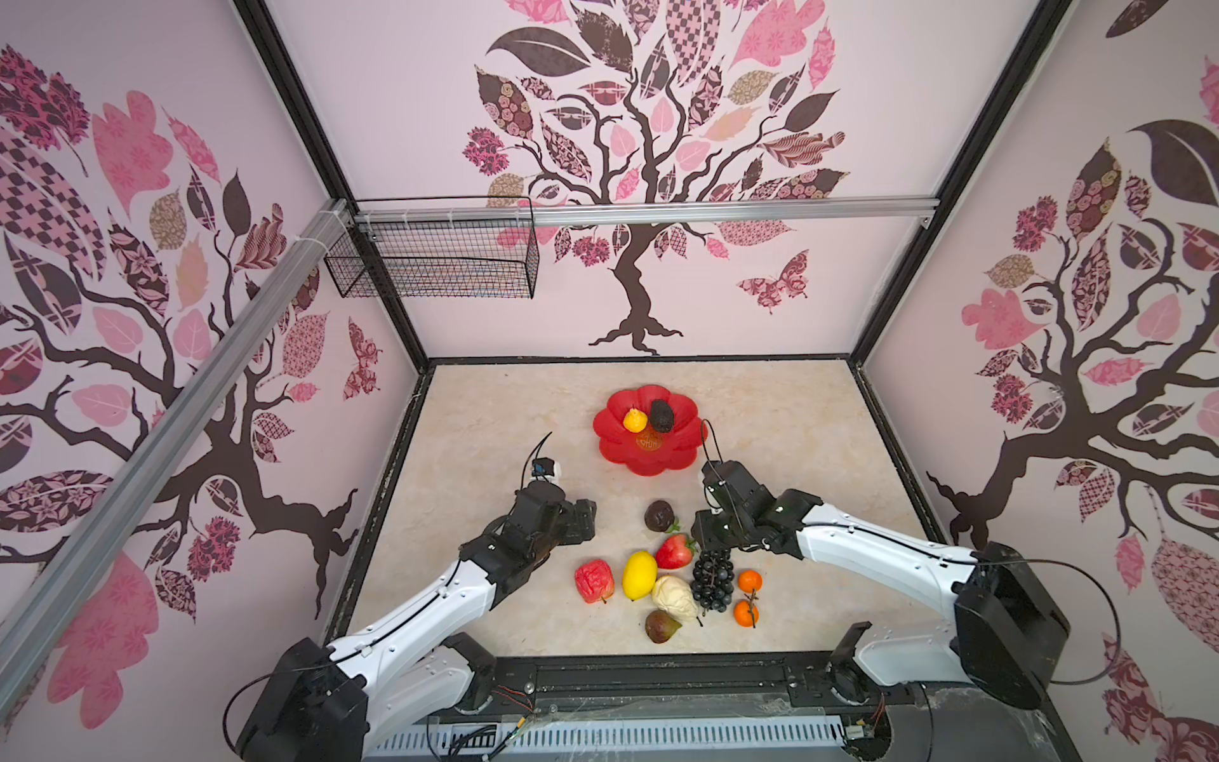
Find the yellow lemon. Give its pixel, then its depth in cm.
(640, 570), 83.2 cm
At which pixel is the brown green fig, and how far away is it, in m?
(660, 627), 0.773 m
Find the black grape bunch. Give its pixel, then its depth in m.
(713, 573), 0.843 m
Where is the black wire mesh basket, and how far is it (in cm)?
(368, 261), 98.3 cm
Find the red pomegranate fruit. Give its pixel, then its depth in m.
(595, 580), 0.808 m
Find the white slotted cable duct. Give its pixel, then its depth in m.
(408, 742), 0.710 m
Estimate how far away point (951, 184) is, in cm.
89.9
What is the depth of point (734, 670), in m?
0.782
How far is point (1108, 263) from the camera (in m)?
0.640
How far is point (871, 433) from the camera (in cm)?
108.8
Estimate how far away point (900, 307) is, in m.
1.113
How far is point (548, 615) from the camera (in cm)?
83.1
